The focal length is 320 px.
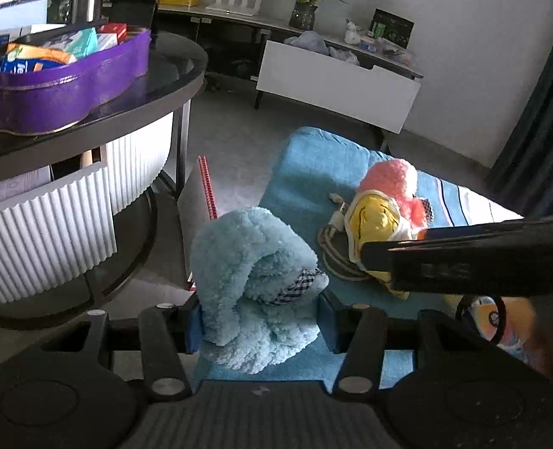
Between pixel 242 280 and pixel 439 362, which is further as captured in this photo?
pixel 242 280

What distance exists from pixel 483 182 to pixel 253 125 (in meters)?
1.284

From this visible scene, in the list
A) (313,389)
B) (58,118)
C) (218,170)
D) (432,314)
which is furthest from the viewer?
(218,170)

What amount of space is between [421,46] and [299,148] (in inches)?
51.85

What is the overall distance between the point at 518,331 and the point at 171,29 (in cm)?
147.0

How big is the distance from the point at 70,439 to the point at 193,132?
4.030ft

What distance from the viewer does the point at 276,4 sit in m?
1.218

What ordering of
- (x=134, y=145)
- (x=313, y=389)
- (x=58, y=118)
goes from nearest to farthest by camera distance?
1. (x=313, y=389)
2. (x=58, y=118)
3. (x=134, y=145)

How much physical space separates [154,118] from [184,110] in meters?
0.343

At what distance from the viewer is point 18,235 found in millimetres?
248

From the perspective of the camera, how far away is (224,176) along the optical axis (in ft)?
3.285

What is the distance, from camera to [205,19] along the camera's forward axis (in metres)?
1.062

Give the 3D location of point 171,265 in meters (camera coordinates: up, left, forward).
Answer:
(-0.092, 0.234, 0.681)

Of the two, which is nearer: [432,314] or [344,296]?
[432,314]

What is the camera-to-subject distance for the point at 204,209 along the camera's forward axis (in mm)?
607

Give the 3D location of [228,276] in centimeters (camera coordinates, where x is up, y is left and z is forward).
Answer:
(-1.8, 1.6, 10.6)

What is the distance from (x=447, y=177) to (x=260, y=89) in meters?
0.995

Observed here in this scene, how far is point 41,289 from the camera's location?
309 millimetres

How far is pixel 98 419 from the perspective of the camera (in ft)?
0.150

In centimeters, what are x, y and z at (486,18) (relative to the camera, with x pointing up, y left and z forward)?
(100.3, -105.0, 104.8)

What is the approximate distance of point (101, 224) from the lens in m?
0.345

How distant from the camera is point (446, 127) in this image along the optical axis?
1508 mm

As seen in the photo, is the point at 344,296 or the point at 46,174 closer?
the point at 344,296
